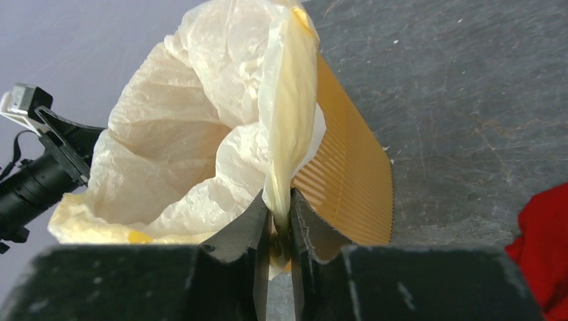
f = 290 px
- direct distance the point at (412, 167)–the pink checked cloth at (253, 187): Pink checked cloth not visible
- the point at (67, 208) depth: 25.6cm
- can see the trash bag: True
